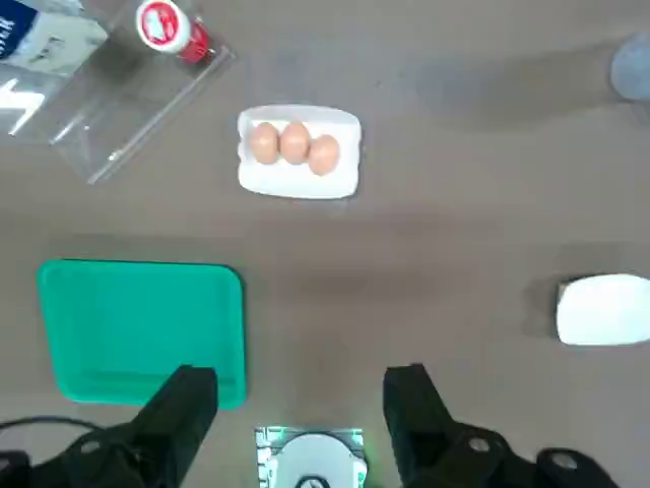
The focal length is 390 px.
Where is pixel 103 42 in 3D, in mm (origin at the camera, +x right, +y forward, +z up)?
(-310, 537, 284)

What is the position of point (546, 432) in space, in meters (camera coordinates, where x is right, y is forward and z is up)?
(0.398, 0.708, -0.335)

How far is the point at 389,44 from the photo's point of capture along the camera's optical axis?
1.772 ft

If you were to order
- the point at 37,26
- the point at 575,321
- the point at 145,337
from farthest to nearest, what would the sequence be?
the point at 145,337, the point at 575,321, the point at 37,26

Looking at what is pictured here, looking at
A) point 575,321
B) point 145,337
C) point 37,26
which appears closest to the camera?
point 37,26

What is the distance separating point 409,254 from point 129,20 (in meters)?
0.526

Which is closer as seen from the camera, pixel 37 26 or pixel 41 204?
pixel 37 26

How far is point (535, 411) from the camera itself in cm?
69.7

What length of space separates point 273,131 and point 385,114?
163 millimetres

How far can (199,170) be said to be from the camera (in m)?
0.597

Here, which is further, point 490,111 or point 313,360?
point 313,360

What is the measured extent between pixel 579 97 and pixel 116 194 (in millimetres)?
702

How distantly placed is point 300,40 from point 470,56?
9.36 inches

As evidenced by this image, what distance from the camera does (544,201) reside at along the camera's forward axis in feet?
1.951

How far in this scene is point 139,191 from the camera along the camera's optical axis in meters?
0.609

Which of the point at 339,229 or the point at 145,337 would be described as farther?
the point at 145,337

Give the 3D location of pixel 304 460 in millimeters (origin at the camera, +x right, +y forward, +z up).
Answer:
(-43, 694, -376)

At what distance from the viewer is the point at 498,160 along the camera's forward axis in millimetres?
579

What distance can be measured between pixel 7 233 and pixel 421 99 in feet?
2.253

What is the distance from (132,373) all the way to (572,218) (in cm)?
77.6

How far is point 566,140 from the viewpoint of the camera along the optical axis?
1.866 ft

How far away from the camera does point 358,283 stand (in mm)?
640

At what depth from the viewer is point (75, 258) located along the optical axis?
2.109 ft
